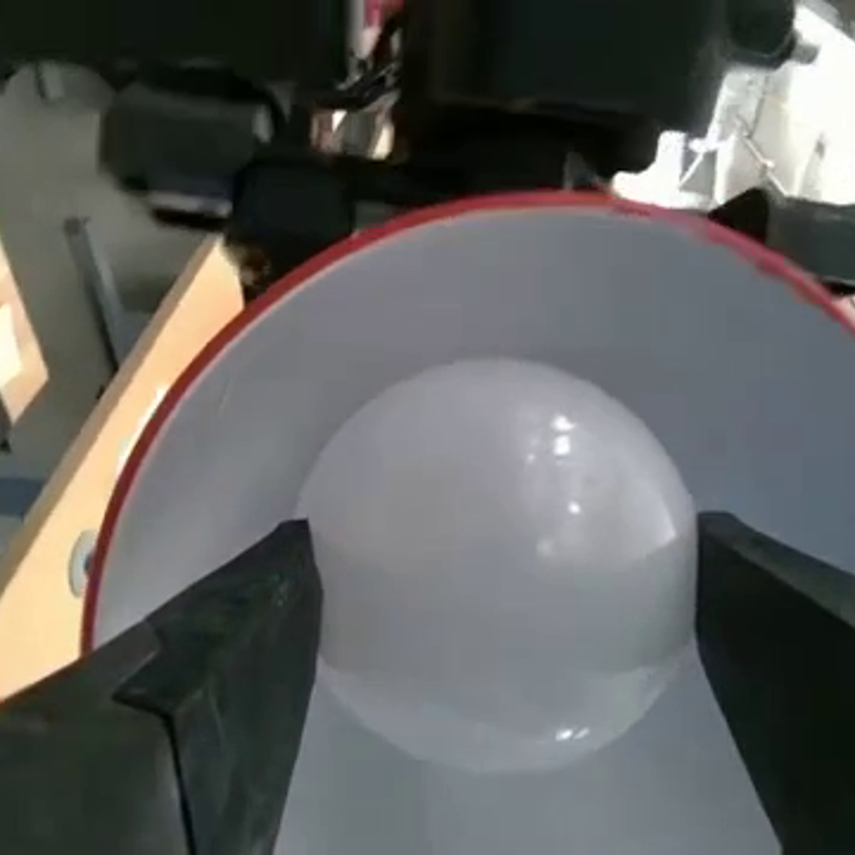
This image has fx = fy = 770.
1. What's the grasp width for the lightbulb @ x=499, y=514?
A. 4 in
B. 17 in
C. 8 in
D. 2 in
D
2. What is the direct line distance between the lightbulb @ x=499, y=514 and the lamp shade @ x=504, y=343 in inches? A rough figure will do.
1 in.
